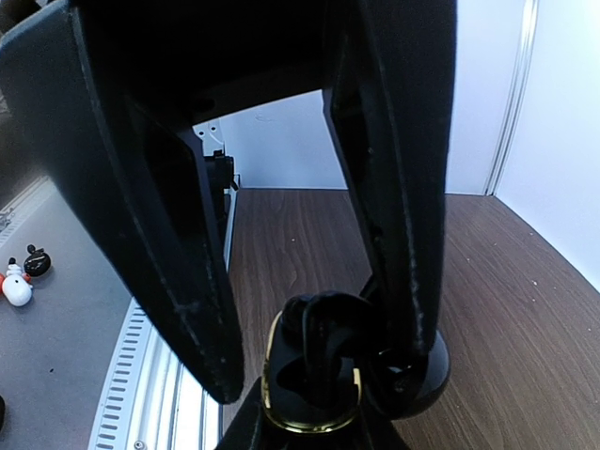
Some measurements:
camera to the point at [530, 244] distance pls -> 582 millimetres
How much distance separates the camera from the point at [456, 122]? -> 727 millimetres
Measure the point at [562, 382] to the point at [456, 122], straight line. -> 651 millimetres
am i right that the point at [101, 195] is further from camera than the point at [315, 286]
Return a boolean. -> false
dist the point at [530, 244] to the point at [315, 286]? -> 514 millimetres
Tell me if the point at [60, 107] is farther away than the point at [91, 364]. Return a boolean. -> false
